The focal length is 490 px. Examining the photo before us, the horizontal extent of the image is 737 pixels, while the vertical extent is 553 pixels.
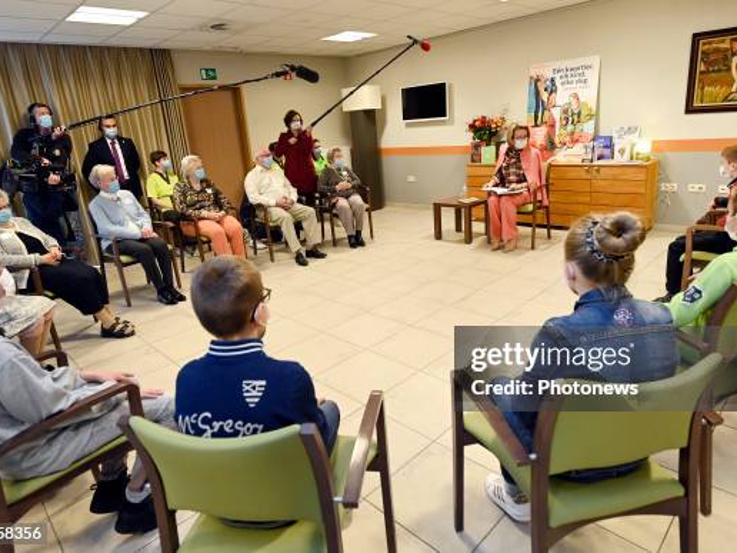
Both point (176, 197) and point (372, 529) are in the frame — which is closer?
point (372, 529)

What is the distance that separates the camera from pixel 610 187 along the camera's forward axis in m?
5.10

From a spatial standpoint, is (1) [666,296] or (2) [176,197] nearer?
(1) [666,296]

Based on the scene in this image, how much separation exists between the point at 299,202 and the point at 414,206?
2.47 m

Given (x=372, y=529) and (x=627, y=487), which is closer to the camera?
(x=627, y=487)

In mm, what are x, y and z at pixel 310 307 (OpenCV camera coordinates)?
(-443, 241, 3775)

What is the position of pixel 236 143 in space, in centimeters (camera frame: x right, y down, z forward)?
(-182, -183, 679)

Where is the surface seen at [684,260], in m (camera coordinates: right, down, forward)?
(1.90, -0.09, 2.92)

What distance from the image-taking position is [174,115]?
19.8 ft

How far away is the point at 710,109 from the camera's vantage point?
15.3 feet

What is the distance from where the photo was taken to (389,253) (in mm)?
5130

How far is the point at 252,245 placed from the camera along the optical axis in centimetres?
539

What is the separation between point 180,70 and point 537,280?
4.97 meters

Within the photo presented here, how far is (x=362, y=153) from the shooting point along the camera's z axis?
7.56 m

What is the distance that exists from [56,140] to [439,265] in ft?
12.9

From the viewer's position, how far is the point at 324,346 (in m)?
3.09

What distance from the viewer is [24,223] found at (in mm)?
3341

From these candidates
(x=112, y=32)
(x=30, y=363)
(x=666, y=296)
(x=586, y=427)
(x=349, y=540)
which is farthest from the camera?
(x=112, y=32)

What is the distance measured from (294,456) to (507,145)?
15.7 feet

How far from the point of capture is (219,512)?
1.05m

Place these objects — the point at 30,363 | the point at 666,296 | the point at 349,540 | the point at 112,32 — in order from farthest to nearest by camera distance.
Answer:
1. the point at 112,32
2. the point at 666,296
3. the point at 349,540
4. the point at 30,363

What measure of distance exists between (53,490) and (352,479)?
932mm

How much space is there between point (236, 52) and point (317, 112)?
1516mm
